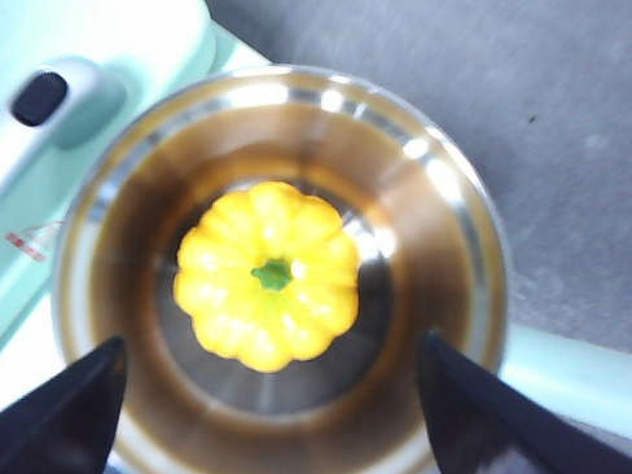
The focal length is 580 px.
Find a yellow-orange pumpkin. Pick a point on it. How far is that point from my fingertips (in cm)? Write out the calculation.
Where the fingertips would meet: at (274, 354), depth ≈ 12.3 cm
Yellow-orange pumpkin: at (268, 277), depth ≈ 23.0 cm
Ahead = object depth − fingertip depth = 23.0 − 12.3 = 10.7 cm
Right of the fingertips ≈ -0.1 cm
Down from the fingertips ≈ -0.5 cm
Distance = √(ahead² + right² + down²) = √(10.7² + (-0.1)² + (-0.5)²) = 10.7 cm
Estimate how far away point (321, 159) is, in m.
0.233
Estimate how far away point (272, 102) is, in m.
0.212
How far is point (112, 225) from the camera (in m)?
0.211
